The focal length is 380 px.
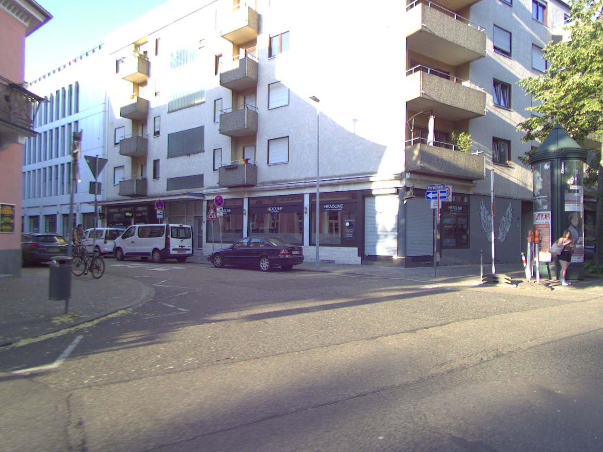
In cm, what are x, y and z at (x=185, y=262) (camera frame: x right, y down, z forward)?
(-581, 176, 1864)

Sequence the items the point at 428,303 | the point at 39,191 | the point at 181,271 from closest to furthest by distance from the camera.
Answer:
1. the point at 428,303
2. the point at 181,271
3. the point at 39,191

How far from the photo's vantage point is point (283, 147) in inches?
812

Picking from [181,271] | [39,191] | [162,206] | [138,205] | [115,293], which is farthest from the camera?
[39,191]

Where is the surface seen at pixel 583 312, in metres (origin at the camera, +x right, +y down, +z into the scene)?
(5.54, 1.65, 7.74)

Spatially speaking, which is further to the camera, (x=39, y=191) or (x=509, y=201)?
(x=39, y=191)

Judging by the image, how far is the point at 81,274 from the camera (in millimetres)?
12824

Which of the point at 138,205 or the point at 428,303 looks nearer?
the point at 428,303

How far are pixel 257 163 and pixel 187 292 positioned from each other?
1297cm

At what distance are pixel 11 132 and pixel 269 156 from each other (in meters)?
12.3

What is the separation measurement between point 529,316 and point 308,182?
13305mm

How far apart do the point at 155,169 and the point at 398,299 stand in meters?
23.0

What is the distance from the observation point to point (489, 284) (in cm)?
1163

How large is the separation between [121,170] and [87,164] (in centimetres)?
1800

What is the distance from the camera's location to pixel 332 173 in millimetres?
18838

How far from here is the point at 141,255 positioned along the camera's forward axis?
1964cm

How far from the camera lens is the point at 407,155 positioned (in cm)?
1662

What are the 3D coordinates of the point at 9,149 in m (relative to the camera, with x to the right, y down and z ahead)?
(-9.13, -2.30, 11.42)

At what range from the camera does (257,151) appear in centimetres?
2156

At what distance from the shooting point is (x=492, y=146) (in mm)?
21210

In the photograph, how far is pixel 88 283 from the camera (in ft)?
34.8

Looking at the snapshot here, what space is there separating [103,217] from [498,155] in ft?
94.1
